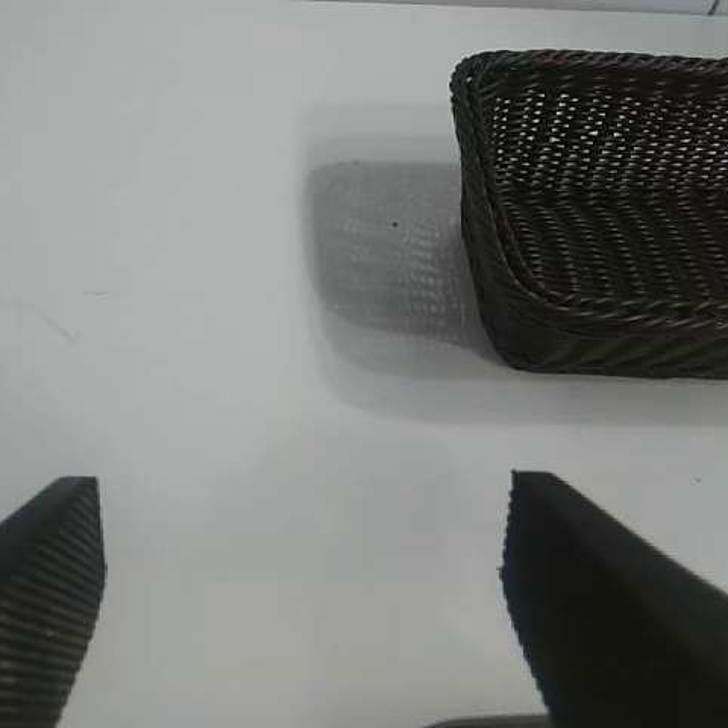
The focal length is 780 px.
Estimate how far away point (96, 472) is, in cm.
38.1
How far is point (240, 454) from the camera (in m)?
0.394
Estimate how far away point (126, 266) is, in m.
0.464
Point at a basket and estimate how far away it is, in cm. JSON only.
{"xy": [624, 208], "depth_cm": 51.0}
